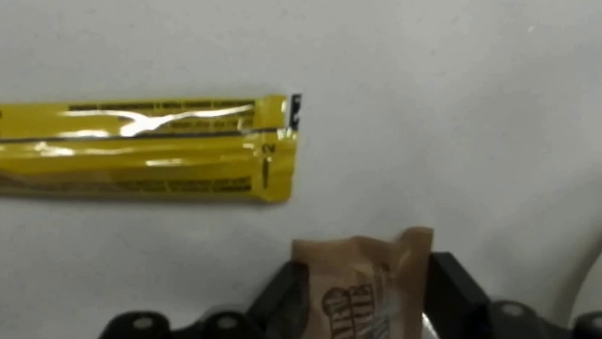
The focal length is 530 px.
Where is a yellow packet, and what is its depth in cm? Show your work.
Location: (181, 147)
Opposite edges: (51, 194), (53, 103)
Size in pixels = √((53 - 51)² + (194 - 103)²) = 91 px
Physical size ≈ 2.2 cm
Depth = focal length × physical size / size in pixels = 530 × 2.2 / 91 = 12.8 cm
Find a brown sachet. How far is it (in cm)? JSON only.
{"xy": [367, 271], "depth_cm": 15.5}
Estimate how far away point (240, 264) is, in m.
0.155
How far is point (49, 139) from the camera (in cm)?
12.1
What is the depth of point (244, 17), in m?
0.127
